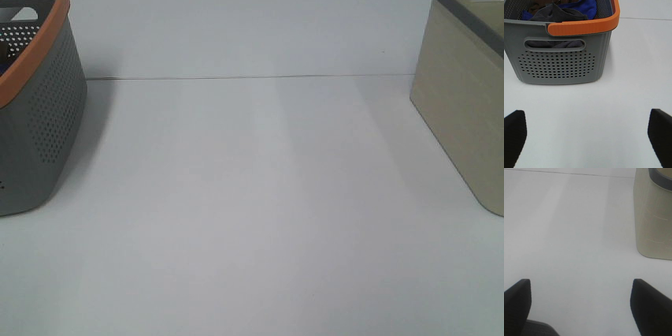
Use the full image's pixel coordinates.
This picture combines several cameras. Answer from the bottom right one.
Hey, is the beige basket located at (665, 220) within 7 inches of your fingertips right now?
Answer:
no
